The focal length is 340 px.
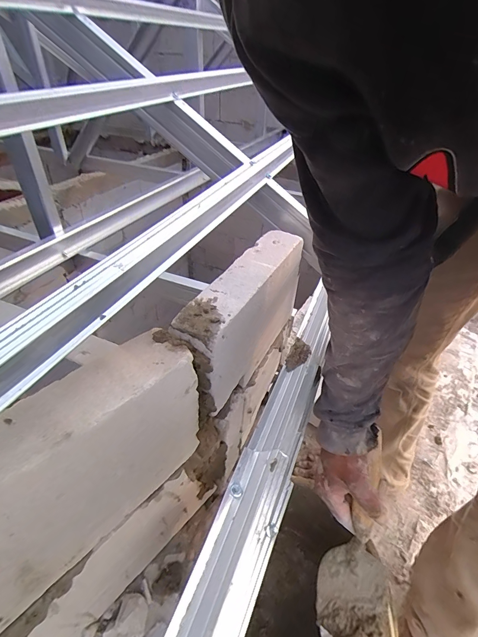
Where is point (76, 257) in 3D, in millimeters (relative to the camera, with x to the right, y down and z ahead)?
(-497, -187, 1025)

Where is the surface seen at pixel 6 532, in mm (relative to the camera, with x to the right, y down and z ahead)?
(-193, 177, 278)

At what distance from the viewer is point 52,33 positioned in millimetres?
772

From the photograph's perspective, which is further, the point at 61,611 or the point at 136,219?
the point at 136,219

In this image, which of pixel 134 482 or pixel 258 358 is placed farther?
pixel 258 358

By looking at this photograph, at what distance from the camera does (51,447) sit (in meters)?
0.280

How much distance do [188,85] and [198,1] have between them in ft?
3.452

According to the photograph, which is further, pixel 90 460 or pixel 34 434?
pixel 90 460

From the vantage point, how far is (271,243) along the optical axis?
0.648m

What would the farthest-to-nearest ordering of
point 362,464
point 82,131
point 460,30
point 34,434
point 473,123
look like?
point 82,131 > point 362,464 > point 34,434 > point 473,123 > point 460,30

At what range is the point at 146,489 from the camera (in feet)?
1.423

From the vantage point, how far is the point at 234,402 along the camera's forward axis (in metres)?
0.571

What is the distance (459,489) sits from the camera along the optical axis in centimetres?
69.1

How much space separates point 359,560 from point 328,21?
51.8 cm

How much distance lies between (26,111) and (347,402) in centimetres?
54.9

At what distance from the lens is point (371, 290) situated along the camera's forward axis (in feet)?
1.113

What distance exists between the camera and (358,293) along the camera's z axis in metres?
0.344

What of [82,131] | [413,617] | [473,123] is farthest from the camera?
[82,131]

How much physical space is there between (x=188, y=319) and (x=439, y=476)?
65.9 centimetres

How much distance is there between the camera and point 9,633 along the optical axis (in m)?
0.336

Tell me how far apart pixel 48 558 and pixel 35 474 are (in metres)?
0.135

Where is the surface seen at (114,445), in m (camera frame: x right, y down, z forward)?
(-0.125, 0.128, 0.339)

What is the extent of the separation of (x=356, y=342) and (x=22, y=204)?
2111 millimetres
